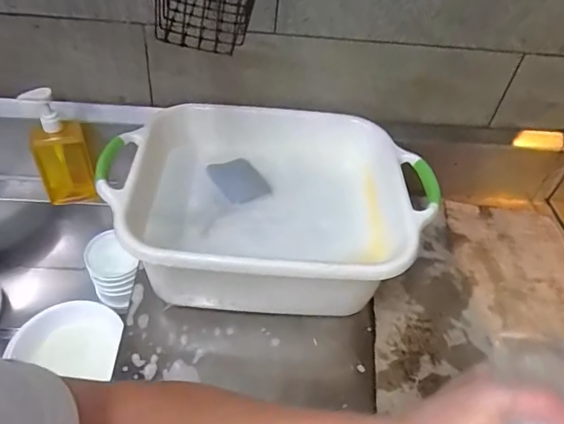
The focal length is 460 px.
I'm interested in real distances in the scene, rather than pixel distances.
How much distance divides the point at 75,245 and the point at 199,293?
0.424m

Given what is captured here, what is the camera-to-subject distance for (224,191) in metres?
0.727

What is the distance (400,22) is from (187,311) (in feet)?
1.799

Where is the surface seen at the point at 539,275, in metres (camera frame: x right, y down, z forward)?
(0.436, 0.107, 0.794)

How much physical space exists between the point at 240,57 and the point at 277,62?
6.1 centimetres

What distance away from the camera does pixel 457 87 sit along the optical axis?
798mm

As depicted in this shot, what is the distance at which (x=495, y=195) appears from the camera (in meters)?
0.908

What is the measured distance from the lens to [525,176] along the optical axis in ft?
2.912

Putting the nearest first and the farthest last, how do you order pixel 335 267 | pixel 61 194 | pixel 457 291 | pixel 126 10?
pixel 335 267 → pixel 126 10 → pixel 457 291 → pixel 61 194

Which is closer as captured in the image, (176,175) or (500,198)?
(176,175)

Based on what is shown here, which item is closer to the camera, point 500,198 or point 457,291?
point 457,291

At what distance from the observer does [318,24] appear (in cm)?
69.0

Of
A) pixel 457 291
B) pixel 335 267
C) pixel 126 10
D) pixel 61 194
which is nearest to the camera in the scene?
pixel 335 267

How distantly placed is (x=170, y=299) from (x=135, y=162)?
218 millimetres

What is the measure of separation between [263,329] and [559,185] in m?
0.646

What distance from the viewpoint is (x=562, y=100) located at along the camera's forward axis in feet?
2.640

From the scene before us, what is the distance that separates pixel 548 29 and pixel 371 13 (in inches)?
10.73

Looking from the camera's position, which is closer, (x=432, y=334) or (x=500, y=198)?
(x=432, y=334)

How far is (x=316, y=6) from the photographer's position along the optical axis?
0.670 metres

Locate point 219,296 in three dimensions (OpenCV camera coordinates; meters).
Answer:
(-0.093, 0.125, 0.678)

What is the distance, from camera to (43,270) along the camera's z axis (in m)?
0.959

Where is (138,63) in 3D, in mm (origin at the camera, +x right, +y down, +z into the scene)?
(-236, -242, 733)

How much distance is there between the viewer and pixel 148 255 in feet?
1.801
